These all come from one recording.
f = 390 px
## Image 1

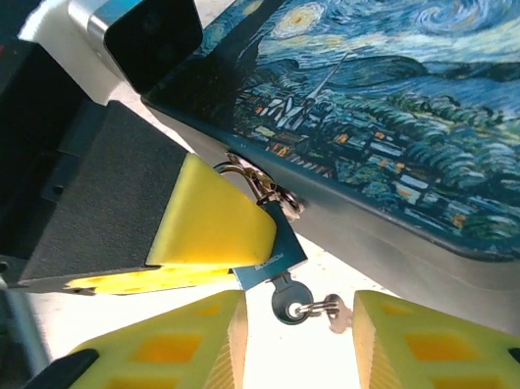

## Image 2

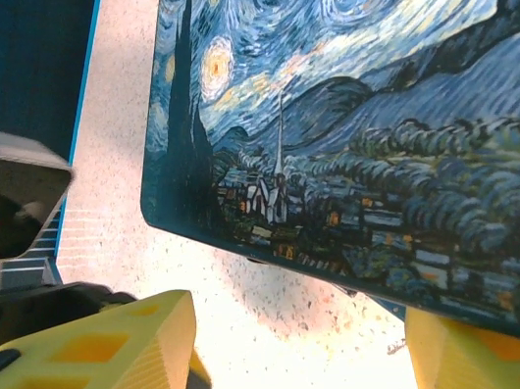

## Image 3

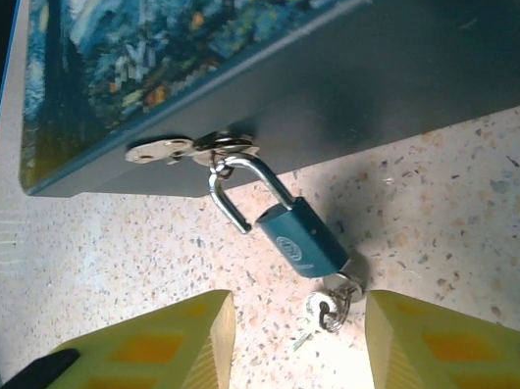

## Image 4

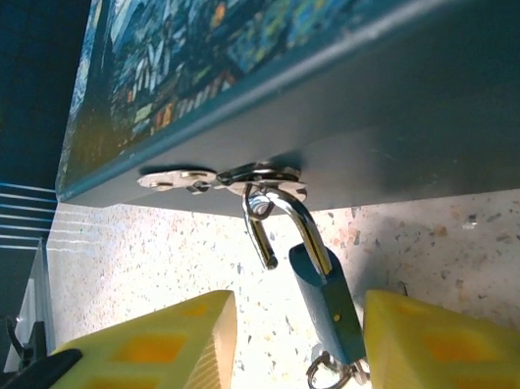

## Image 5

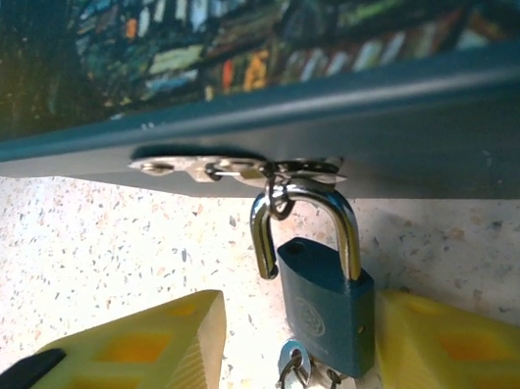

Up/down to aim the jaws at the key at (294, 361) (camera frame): down
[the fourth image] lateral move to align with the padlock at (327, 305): right 7 millimetres
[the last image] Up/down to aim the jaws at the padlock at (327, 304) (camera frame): up
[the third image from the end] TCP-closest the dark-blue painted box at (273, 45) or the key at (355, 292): the key
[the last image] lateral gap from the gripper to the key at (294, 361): left 1 millimetre
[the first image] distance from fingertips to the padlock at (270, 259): 38 millimetres
